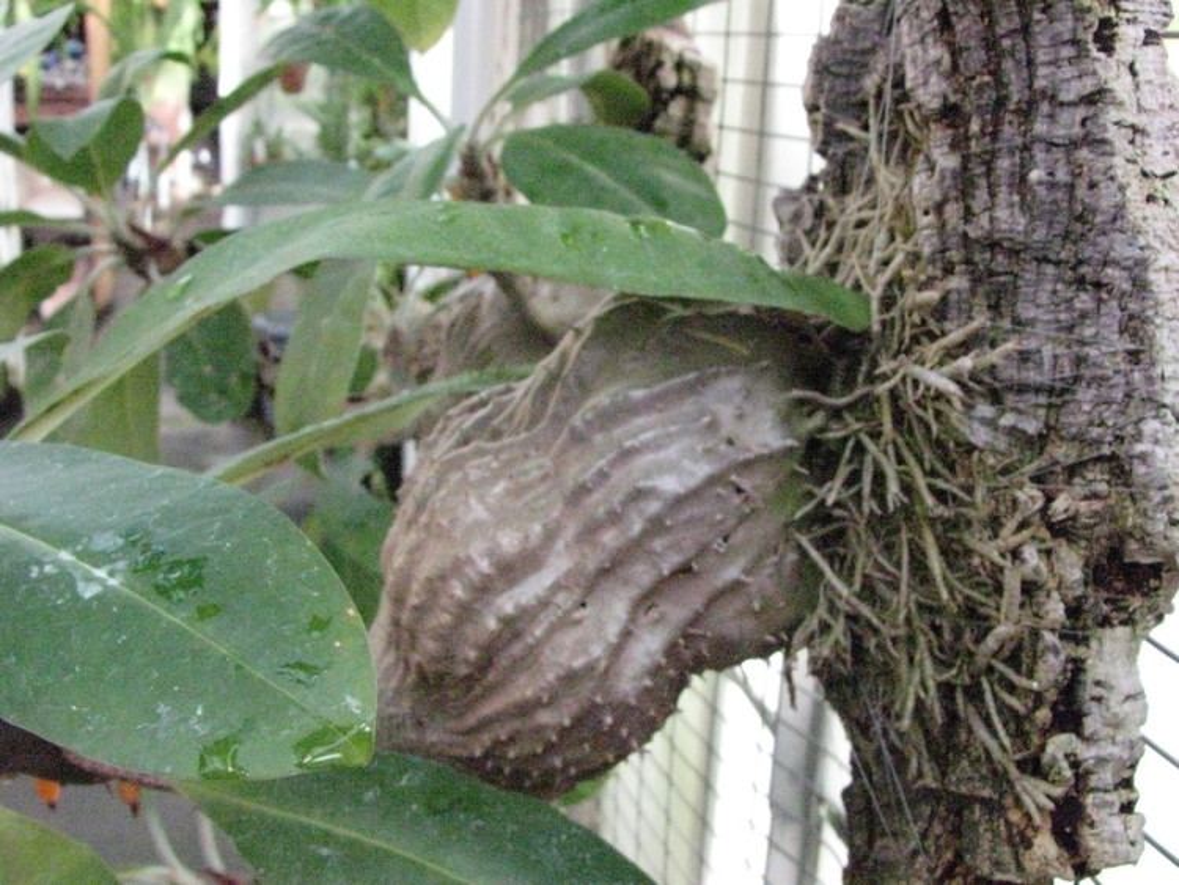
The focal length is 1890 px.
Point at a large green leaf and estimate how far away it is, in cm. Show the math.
Location: (450, 244)
Edges: (16, 433), (859, 294)
Span in pixels = √((859 - 16)² + (433 - 294)²) = 854 px
Real span ≈ 22.1 cm
Depth = focal length × real span / span in pixels = 1890 × 22.1 / 854 = 48.9 cm
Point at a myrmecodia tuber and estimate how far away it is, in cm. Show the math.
Location: (590, 547)
Edges: (429, 755), (764, 326)
Span in pixels = √((764 - 429)² + (755 - 326)²) = 544 px
Real span ≈ 14.9 cm
Depth = focal length × real span / span in pixels = 1890 × 14.9 / 544 = 51.8 cm
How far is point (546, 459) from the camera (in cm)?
52.1
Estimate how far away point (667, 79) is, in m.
0.721
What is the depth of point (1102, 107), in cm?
47.7
